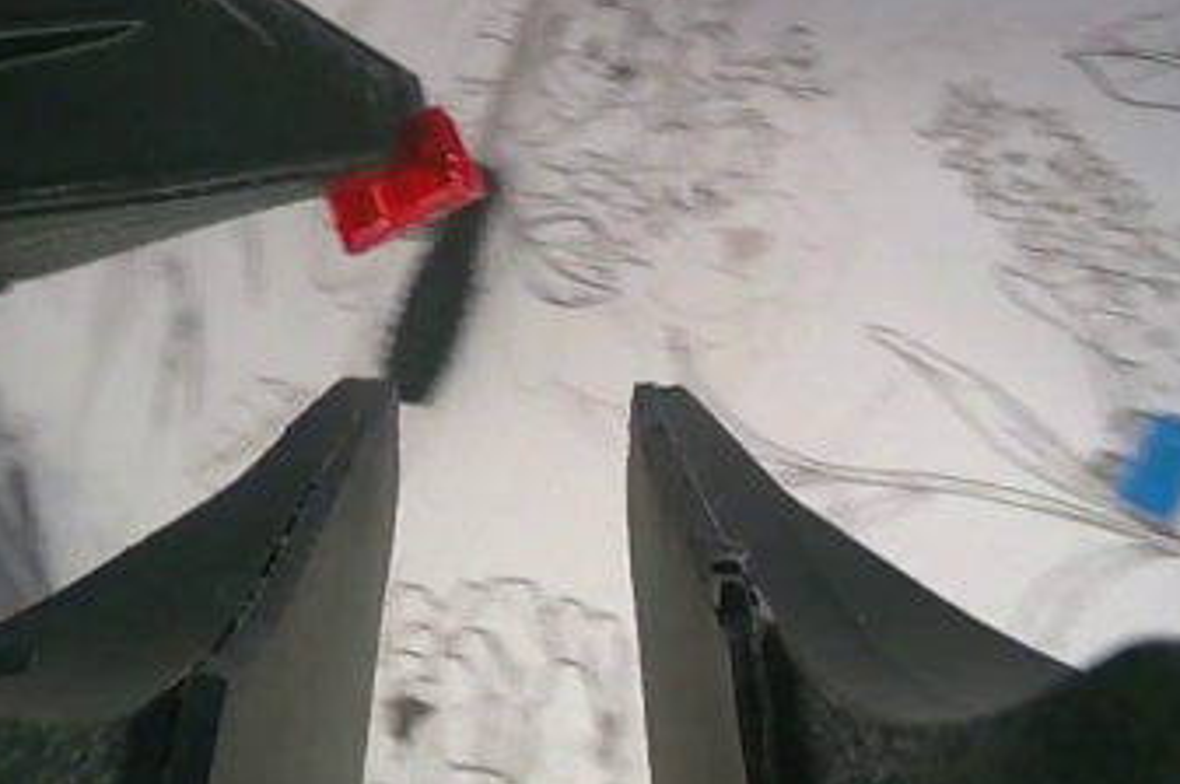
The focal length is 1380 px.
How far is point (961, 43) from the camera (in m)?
0.330
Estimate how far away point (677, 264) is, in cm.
36.3
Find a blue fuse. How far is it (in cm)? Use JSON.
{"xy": [1167, 467], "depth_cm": 26.2}
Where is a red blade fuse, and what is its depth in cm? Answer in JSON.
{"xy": [435, 180], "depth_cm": 16.4}
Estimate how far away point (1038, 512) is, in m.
0.278
